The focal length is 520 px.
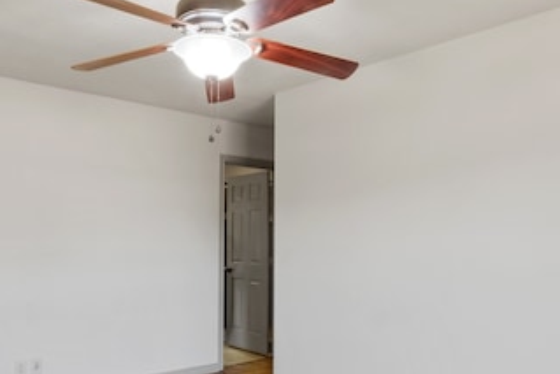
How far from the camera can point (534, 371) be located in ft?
8.75

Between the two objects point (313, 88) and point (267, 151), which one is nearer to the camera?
point (313, 88)

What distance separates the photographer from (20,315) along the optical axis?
11.9 ft

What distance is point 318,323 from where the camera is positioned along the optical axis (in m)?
3.74

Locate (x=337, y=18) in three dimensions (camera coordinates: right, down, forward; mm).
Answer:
(285, -841, 2781)

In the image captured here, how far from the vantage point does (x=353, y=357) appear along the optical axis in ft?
11.5

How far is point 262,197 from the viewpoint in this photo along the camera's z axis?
5637 mm

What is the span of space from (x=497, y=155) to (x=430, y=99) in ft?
1.81

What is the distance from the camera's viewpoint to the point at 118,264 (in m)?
4.20

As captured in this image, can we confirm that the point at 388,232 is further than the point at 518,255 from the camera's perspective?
Yes

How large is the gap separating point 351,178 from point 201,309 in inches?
79.3

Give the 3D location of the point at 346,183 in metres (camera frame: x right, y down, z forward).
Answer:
(0.45, -0.01, 3.67)

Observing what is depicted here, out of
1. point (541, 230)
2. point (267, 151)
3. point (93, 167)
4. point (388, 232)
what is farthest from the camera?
point (267, 151)

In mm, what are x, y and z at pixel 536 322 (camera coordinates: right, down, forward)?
(1309, 702, 2687)

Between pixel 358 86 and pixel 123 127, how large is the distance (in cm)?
197

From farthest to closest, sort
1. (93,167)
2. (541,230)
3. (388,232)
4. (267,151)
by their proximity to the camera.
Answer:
1. (267,151)
2. (93,167)
3. (388,232)
4. (541,230)

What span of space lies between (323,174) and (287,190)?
383 millimetres

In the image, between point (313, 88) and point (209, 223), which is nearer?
point (313, 88)

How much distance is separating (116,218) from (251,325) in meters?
2.21

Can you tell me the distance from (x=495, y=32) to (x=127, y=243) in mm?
3048

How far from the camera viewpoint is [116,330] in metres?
4.12

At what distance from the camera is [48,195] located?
3852 millimetres

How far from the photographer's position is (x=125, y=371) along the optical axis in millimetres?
4147
